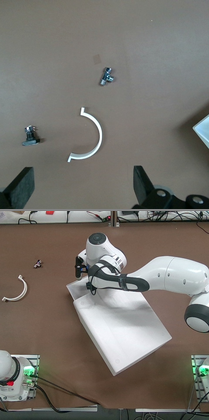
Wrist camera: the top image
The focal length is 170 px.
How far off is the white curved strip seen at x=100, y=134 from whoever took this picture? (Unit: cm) About 55.9 centimetres
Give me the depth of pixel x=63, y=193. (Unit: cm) About 58.7 centimetres
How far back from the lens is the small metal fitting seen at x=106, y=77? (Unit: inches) About 21.3 inches
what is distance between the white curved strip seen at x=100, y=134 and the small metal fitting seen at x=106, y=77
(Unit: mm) About 187 millimetres
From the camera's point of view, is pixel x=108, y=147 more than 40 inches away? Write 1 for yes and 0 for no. 0
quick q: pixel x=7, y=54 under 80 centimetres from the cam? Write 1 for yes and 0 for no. 1
